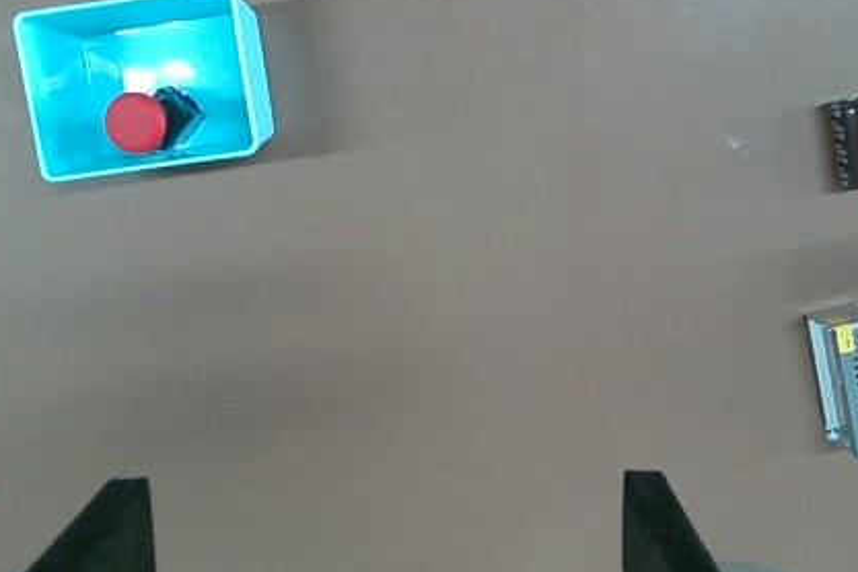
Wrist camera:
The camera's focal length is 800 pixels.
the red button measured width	1.5 inches
